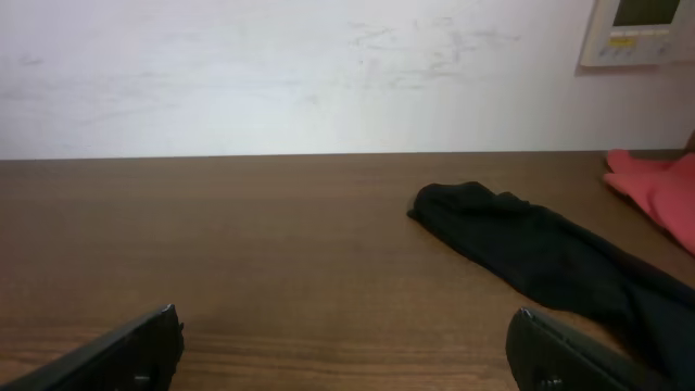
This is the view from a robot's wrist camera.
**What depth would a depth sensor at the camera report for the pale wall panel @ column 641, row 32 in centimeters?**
Close to 51.4 cm.

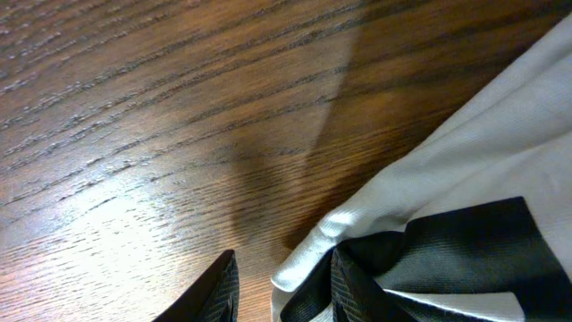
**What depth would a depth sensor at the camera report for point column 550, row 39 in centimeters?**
Close to 7.0 cm.

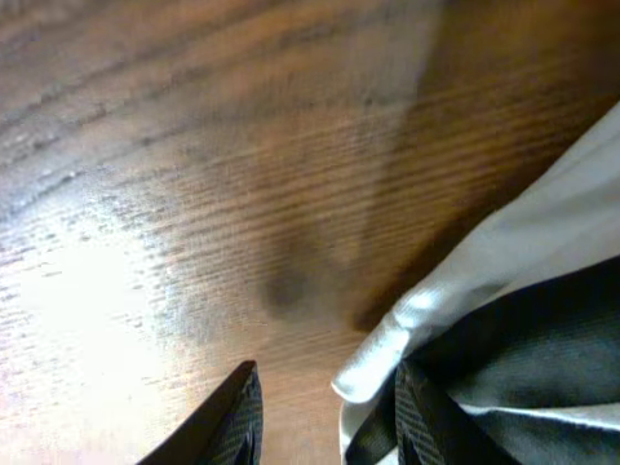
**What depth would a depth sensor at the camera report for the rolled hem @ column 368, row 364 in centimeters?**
Close to 9.4 cm.

